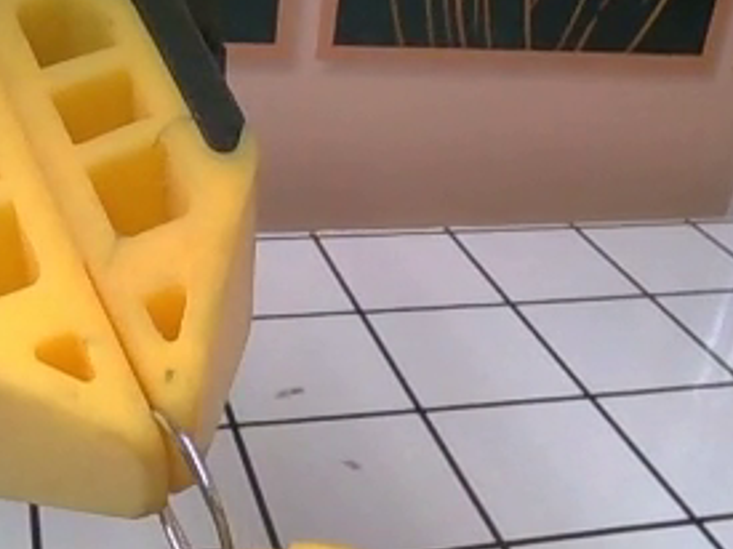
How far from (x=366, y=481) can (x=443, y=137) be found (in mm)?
371

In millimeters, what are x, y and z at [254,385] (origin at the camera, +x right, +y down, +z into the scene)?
(-60, 58, 560)

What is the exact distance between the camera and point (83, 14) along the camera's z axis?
126mm

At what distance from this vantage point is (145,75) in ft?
0.403

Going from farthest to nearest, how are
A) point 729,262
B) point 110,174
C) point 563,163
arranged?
point 563,163
point 729,262
point 110,174

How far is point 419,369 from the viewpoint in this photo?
1.955 feet

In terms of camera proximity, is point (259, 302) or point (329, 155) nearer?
point (259, 302)

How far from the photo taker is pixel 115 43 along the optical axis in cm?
12.4

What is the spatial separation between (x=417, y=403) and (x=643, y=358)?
15.4 cm

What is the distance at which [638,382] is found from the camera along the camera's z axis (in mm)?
614

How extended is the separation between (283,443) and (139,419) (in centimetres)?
42.0

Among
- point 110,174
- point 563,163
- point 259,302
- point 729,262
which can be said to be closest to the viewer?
point 110,174

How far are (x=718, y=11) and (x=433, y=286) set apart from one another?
35.1 centimetres

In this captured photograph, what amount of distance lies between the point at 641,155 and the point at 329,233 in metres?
0.296

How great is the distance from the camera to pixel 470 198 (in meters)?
0.839

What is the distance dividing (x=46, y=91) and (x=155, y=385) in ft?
0.121

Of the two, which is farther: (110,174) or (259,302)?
(259,302)

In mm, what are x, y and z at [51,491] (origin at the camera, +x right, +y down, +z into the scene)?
(-35, 24, 115)

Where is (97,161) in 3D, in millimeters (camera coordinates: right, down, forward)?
(-30, -13, 116)

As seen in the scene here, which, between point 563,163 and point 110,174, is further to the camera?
point 563,163

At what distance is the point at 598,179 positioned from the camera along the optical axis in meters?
0.873

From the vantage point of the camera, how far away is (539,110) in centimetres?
82.7

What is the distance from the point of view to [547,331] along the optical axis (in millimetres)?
652
